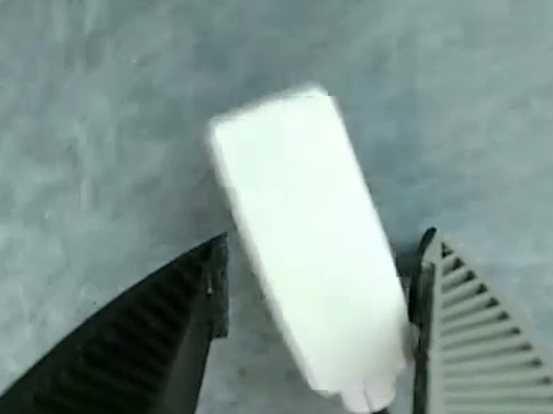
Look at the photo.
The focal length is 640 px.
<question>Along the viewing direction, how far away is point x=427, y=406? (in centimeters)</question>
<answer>8.5 cm</answer>
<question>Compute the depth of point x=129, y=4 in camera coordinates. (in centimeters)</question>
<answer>12.4 cm</answer>
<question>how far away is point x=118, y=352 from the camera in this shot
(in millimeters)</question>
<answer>97 mm</answer>
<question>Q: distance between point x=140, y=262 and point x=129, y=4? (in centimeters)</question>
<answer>5.2 cm</answer>
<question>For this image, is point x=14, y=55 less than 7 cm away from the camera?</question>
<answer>no</answer>
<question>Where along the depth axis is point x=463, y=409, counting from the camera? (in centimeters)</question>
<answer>8.4 cm</answer>
